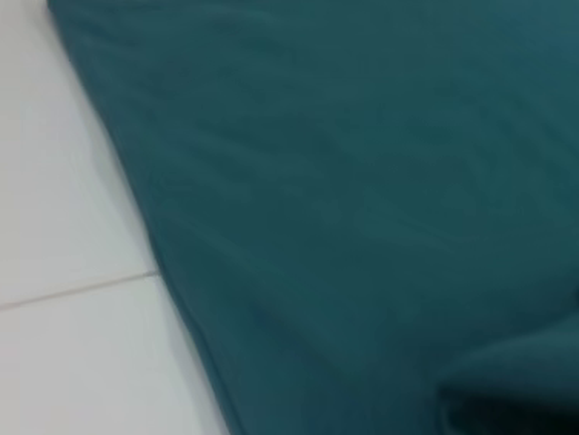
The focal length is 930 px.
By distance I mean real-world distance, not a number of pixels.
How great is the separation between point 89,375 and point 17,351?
2.4 centimetres

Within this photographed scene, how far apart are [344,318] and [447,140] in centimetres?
11.6

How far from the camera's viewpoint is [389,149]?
369 millimetres

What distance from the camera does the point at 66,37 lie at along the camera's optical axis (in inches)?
17.50

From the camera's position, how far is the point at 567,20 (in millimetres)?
469

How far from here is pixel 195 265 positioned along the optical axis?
1.020 feet

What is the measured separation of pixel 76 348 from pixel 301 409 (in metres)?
0.07

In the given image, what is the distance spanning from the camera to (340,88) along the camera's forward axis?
0.41 m

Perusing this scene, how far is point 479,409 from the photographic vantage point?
256mm

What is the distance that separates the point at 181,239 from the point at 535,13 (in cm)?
25.1

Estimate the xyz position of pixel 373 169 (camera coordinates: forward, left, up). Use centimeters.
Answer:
(35.8, -3.2, 1.8)

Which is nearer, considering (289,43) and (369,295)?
(369,295)

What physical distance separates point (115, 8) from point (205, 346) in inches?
9.59

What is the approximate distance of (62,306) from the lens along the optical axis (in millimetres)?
296

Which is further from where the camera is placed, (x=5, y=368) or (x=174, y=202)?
(x=174, y=202)

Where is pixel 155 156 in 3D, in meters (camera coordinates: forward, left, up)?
(0.363, 0.051, 0.024)

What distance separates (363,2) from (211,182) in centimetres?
17.8

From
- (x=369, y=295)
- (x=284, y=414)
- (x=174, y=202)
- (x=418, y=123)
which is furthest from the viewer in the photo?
(x=418, y=123)

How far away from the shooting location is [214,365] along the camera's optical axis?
27.3 cm

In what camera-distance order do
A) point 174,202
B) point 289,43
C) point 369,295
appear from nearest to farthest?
point 369,295
point 174,202
point 289,43

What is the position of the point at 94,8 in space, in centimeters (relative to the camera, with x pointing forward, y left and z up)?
(46.9, 9.6, 10.3)

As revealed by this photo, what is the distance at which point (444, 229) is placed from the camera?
327 mm

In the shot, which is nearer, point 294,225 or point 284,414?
point 284,414
